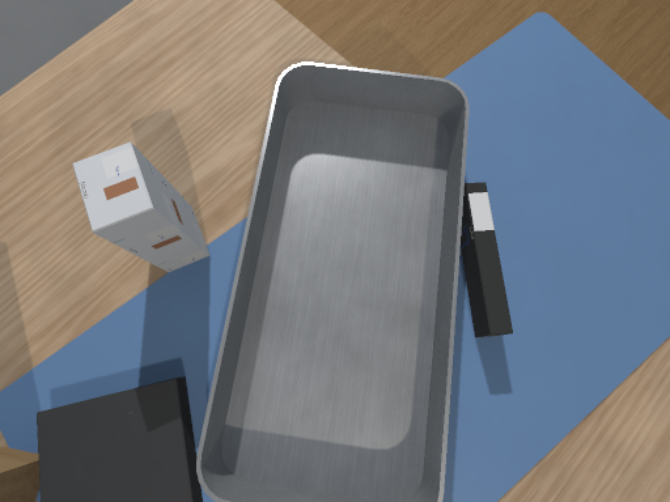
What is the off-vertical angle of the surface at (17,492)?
~0 deg.
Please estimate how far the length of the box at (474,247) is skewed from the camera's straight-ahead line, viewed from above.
~4 deg.
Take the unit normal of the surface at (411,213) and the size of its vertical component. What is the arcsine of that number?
~90 deg.
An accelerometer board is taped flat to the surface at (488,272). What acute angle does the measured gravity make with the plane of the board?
~89 deg.
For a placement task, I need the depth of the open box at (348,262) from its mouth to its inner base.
~1.9in.
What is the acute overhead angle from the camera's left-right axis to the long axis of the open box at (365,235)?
~82 deg.
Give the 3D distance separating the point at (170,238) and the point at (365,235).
~6.2in.
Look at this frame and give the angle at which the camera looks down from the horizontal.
~75 deg.
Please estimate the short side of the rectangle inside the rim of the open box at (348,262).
~6.1in.
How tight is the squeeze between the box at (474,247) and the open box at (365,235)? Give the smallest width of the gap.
~0.2in.
